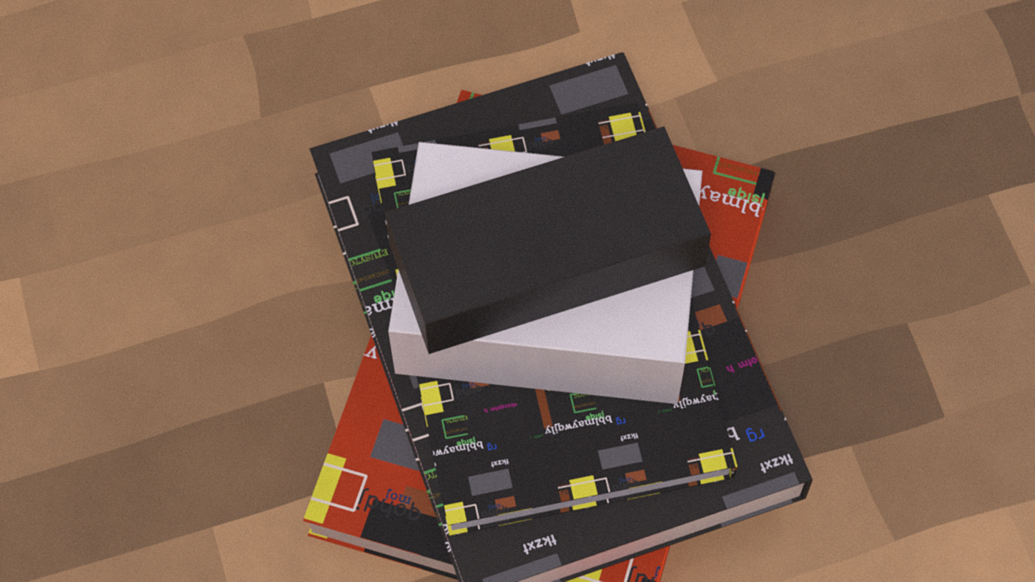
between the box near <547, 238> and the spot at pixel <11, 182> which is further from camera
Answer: The spot at pixel <11, 182>
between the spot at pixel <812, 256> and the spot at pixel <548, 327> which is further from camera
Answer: The spot at pixel <812, 256>
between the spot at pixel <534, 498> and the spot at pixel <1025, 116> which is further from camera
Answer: The spot at pixel <1025, 116>
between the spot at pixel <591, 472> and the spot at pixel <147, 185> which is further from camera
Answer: The spot at pixel <147, 185>
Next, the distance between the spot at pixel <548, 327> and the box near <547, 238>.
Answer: 1.7 in
